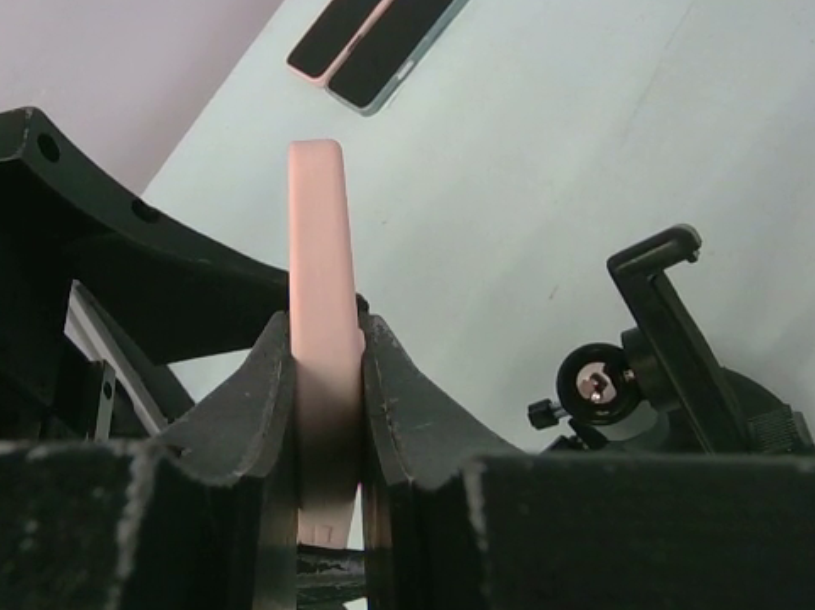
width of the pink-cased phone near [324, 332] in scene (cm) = 1.3
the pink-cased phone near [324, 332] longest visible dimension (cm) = 8.5
